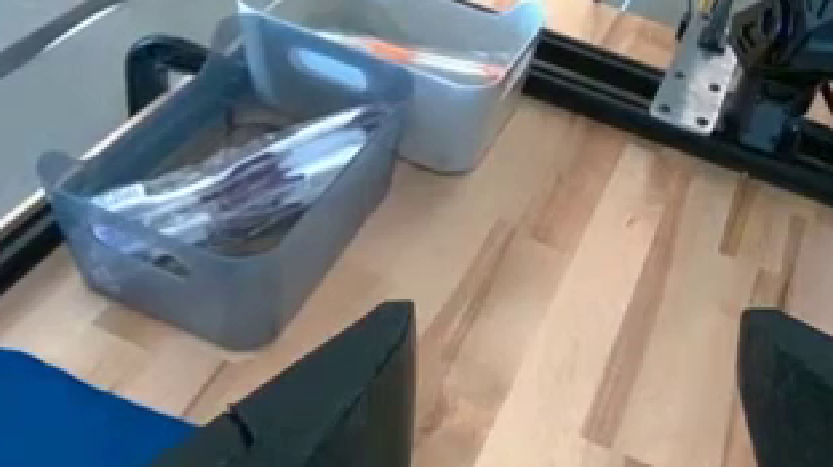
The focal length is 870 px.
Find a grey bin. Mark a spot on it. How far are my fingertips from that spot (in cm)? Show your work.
Where the fingertips would meet: at (581, 341), depth ~ 11.0 cm
Grey bin: at (230, 297), depth ~ 43.6 cm
Forward = object depth - fingertip depth = 43.6 - 11.0 = 32.6 cm
Right of the fingertips ~ -14.6 cm
Down from the fingertips ~ 3.5 cm
Straight-line distance = sqrt(forward**2 + right**2 + down**2) = sqrt(32.6**2 + (-14.6)**2 + 3.5**2) = 35.9 cm
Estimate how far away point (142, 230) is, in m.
0.424
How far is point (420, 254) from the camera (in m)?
0.543
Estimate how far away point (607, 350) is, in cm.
51.0
